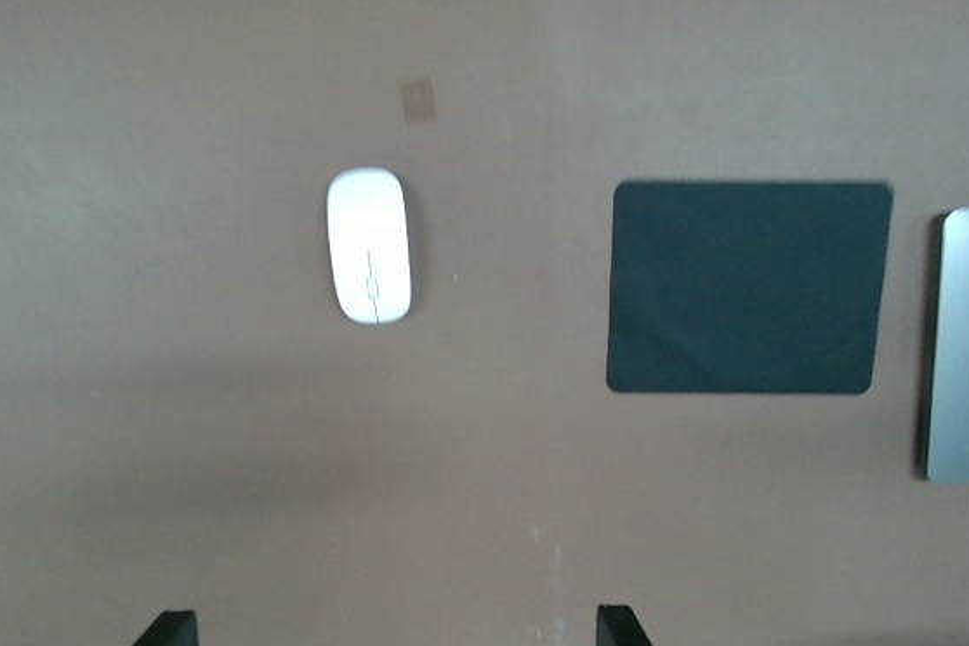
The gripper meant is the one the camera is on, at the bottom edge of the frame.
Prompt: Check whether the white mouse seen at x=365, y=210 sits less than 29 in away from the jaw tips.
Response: Yes.

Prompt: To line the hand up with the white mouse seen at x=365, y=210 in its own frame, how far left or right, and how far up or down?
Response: Left 1.9 in, up 5.8 in.

